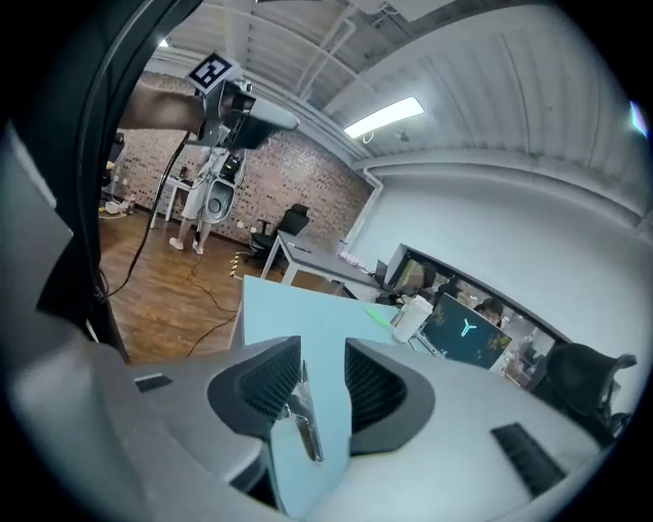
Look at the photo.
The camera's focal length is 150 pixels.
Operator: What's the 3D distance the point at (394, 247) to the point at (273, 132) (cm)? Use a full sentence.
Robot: The actual distance between the point at (394, 247) and the point at (273, 132) is close to 247.0 centimetres.
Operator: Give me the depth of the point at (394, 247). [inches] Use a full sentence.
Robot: The estimated depth of the point at (394, 247) from the camera is 92.8 inches.
